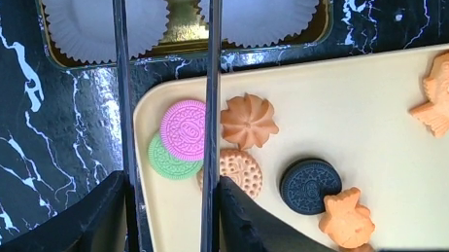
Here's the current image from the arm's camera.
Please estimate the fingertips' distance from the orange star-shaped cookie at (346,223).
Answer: 0.194 m.
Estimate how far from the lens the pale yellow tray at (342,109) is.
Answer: 0.283 m.
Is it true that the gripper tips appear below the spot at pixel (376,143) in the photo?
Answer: Yes.
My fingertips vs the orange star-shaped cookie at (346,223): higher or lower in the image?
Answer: Higher.
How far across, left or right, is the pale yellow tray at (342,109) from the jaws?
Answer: 0.124 m to the right.
